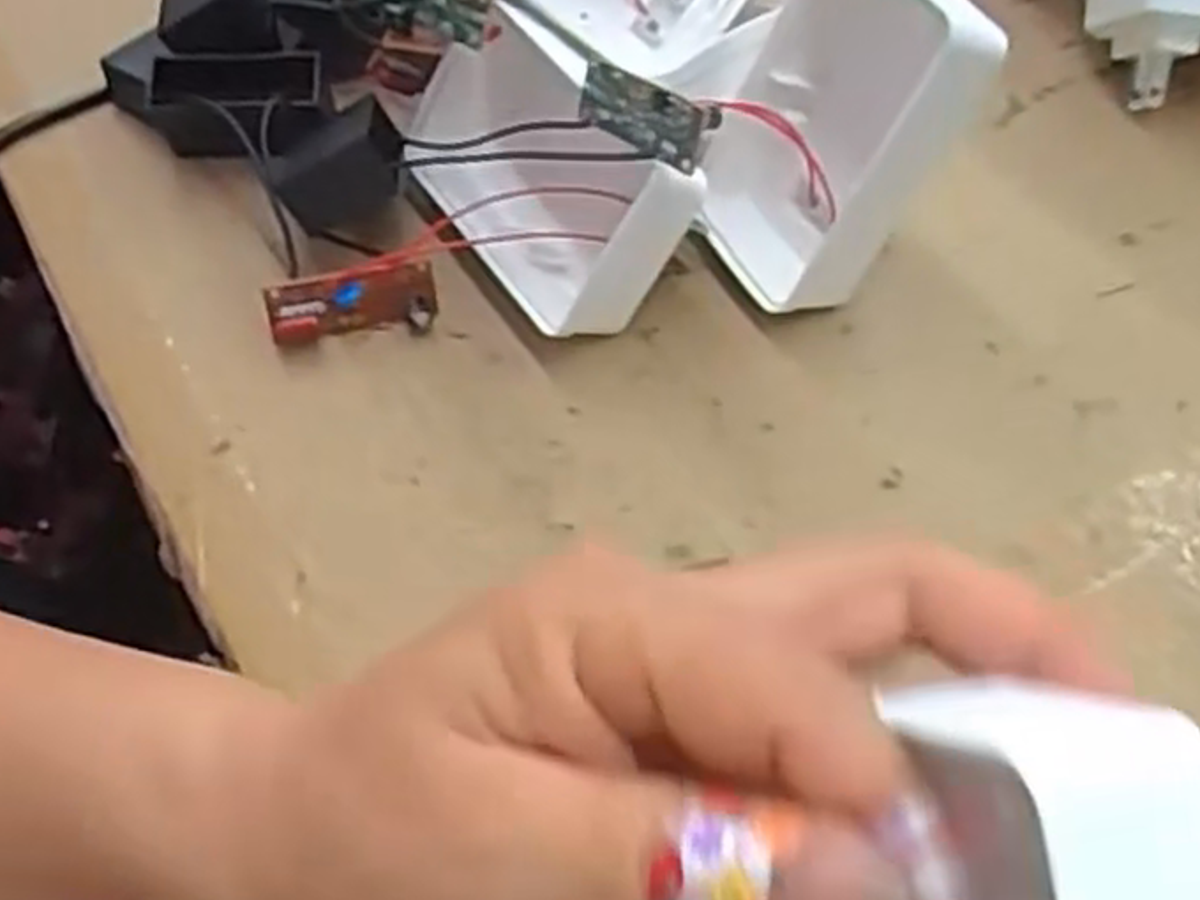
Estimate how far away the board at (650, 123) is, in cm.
30.6
